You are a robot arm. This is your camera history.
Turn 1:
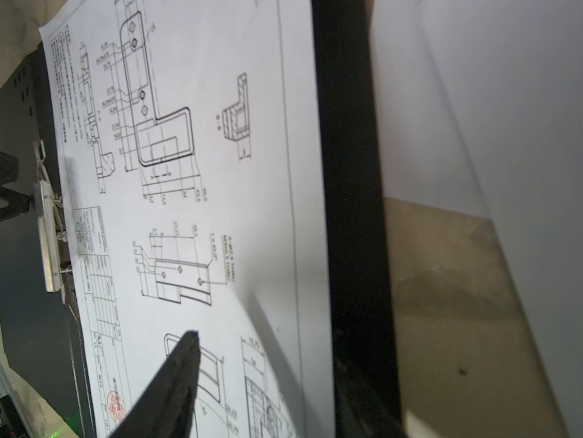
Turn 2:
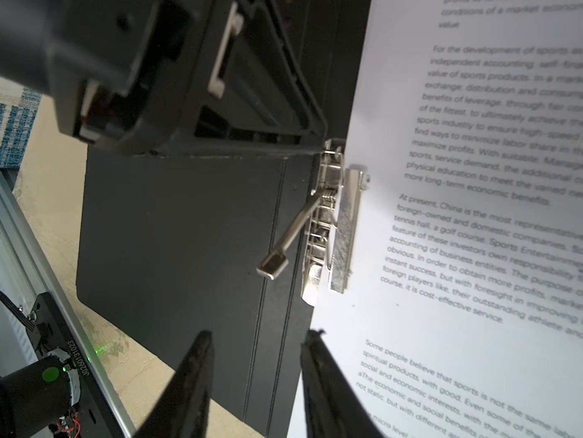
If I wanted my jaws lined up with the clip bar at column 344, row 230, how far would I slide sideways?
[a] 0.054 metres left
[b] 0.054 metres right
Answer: b
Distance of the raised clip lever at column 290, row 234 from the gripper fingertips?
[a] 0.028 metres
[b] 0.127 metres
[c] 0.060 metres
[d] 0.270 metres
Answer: c
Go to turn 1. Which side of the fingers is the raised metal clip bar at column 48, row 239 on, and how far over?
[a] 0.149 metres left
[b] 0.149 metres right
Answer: a
